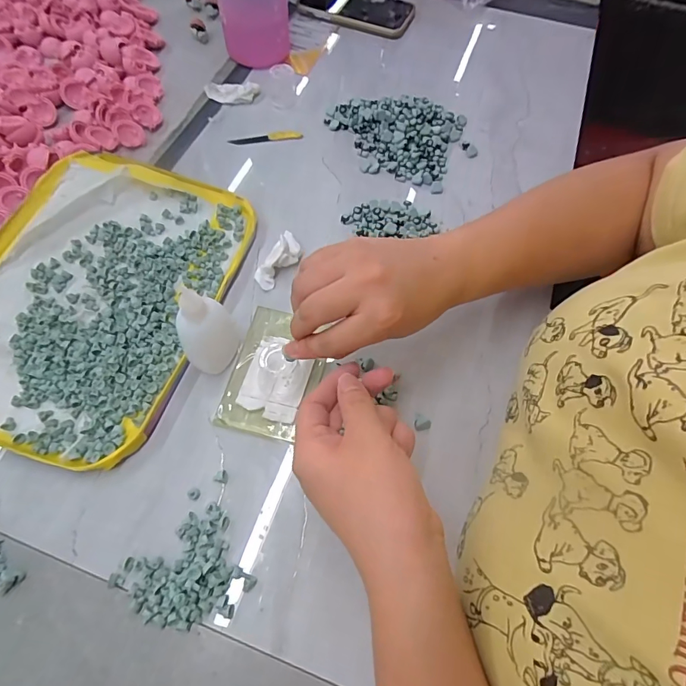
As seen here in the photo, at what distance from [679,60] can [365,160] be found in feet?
2.529

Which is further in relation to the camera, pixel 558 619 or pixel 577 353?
pixel 577 353

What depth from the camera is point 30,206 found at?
39.1 cm

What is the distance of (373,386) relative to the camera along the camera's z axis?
0.268 metres

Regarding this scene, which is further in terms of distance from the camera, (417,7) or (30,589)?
(417,7)

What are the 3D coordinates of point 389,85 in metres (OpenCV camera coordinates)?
(0.056, -0.315, 0.520)

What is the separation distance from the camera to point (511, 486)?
24.0 centimetres

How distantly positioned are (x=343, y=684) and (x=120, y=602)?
148 millimetres

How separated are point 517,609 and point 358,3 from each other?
71.3cm

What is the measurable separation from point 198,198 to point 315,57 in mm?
283

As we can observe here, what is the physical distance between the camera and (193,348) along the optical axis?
314mm

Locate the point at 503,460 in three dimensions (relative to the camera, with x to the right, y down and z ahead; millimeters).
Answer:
(98, 72, 260)

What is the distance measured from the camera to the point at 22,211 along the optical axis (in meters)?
0.388

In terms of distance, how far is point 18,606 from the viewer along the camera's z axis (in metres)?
0.269

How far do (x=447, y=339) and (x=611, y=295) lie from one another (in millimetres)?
134

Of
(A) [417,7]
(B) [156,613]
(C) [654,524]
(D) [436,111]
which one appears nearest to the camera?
(C) [654,524]

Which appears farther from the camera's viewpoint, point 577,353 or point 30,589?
point 30,589

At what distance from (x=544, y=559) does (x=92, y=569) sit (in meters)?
0.275

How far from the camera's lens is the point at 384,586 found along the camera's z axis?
195 mm

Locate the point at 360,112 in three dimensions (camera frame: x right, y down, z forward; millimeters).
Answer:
(20, -257, 475)

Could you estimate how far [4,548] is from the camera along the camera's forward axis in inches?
11.11

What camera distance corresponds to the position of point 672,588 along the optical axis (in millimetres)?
160

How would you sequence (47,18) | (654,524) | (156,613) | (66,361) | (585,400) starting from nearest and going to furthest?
(654,524)
(585,400)
(156,613)
(66,361)
(47,18)
